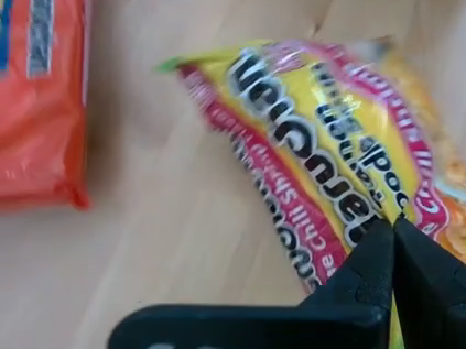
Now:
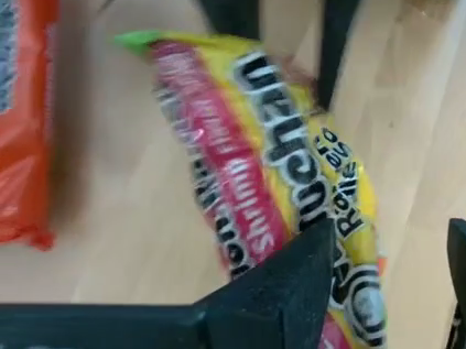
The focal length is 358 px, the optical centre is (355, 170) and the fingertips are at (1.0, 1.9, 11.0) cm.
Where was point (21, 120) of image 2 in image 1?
[59, 80]
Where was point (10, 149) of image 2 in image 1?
[49, 107]
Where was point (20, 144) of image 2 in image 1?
[58, 103]
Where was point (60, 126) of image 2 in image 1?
[93, 94]
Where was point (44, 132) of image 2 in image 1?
[82, 94]
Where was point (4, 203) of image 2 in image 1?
[45, 158]
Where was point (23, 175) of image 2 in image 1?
[63, 131]
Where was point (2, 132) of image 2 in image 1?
[42, 91]
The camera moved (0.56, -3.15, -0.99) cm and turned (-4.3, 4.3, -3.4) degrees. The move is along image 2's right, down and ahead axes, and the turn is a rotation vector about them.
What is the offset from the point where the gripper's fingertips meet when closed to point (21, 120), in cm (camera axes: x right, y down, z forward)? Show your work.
In image 1: (59, 80)
Lens distortion: small
With the camera's turn undone = (59, 80) rotated by (4.3, -4.3, 3.4) degrees = (10, 23)
Disparity in y = 23 − 120 = -97 px
Pixels from centre = 23 − 170 = -147 px
Depth = (focal length × move down − pixels from centre × move ahead) / disparity = (358 × (-3.15) − (-147) × (-0.99)) / (-97) = (-1127.7 − 145.53) / (-97) = -1273.23 / (-97) = 13.1 cm
Right of the camera ≈ -12.4 cm
Down from the camera ≈ -1.9 cm
Offset = (right, down, depth) − fingertips = (-12.4, -1.9, 13.1) − (1.0, 1.9, 11.0) = (-13.4, -3.8, 2.1) cm
Between the fingers? no
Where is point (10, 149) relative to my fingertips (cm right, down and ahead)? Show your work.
In image 1: (49, 107)
Lens distortion: small
With the camera's turn undone = (49, 107) rotated by (4.3, -4.3, 3.4) degrees = (-2, 53)
Disparity in y = 53 − 149 = -96 px
Pixels from centre = 53 − 170 = -117 px
Depth = (focal length × move down − pixels from centre × move ahead) / disparity = (358 × (-3.15) − (-117) × (-0.99)) / (-96) = (-1127.7 − 115.83) / (-96) = -1243.53 / (-96) = 13.0 cm
Right of the camera ≈ -12.7 cm
Down from the camera ≈ -0.8 cm
Offset = (right, down, depth) − fingertips = (-12.7, -0.8, 13.0) − (1.0, 1.9, 11.0) = (-13.7, -2.7, 2.0) cm
Between the fingers? no
